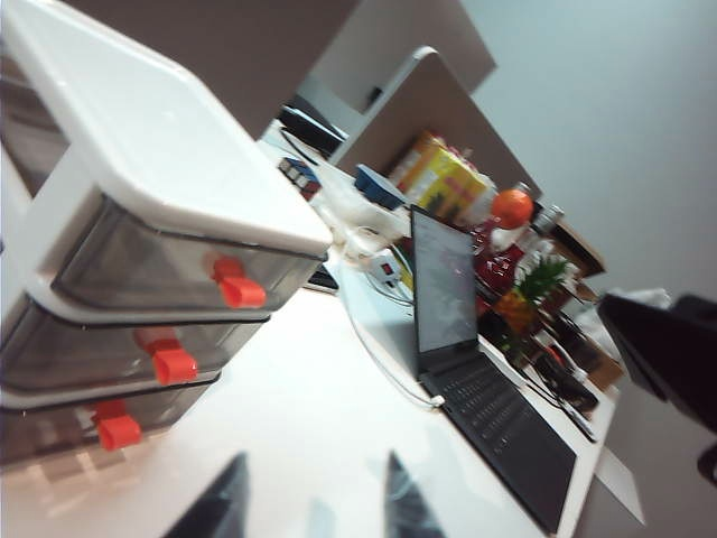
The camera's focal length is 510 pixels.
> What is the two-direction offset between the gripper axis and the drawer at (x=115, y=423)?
11.2 cm to the left, 10.3 cm down.
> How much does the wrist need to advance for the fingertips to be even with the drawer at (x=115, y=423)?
11.3 cm.
